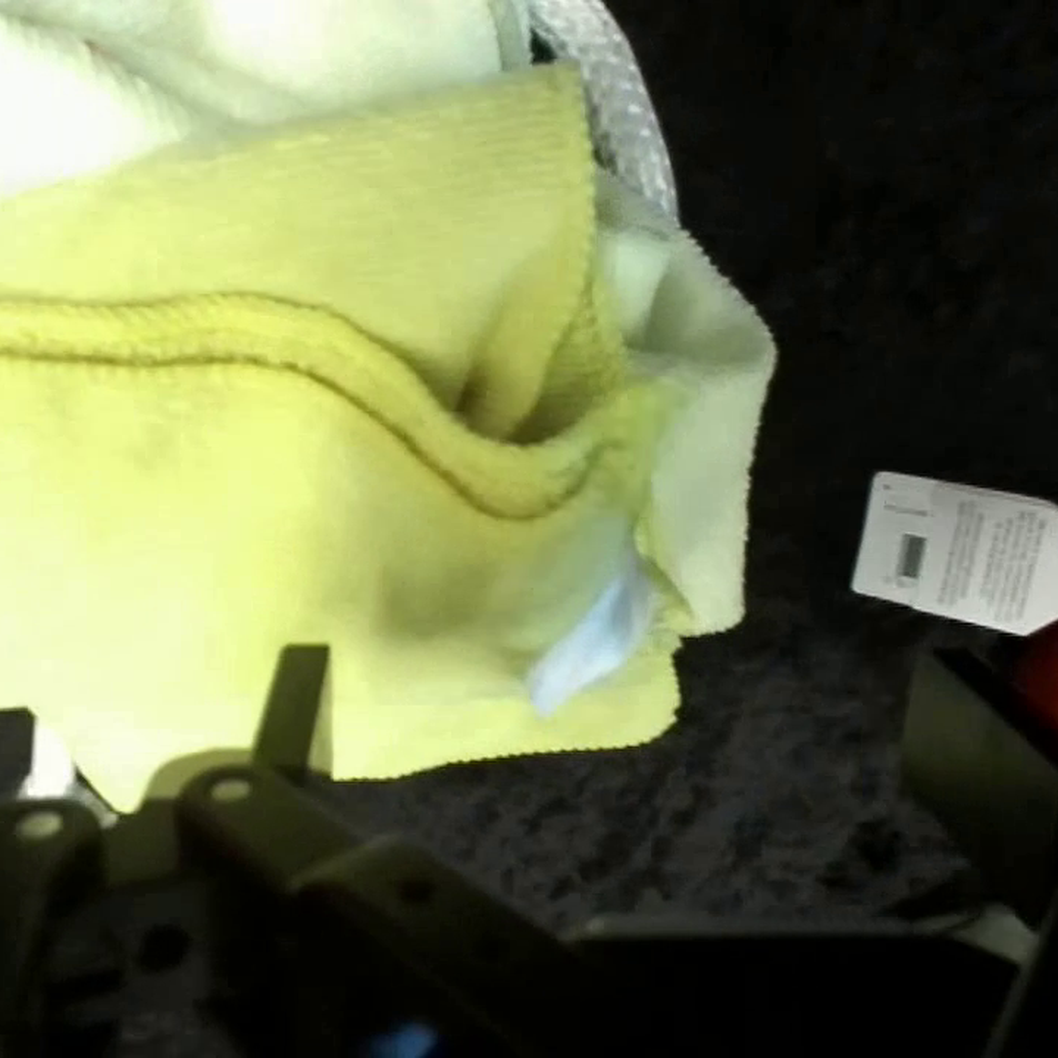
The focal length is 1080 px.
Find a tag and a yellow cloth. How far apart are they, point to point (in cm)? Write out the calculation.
Tag: at (974, 553), depth ≈ 25.5 cm
Yellow cloth: at (184, 512), depth ≈ 16.8 cm
Difference across the image ≈ 16.8 cm
Depth difference = 25.5 − 16.8 = 8.7 cm
Straight-line distance = √(difference across the image² + depth difference²) = √(16.8² + 8.7²) = 18.9 cm
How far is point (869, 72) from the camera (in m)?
0.227
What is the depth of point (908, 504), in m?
0.262
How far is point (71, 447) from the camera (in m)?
0.164
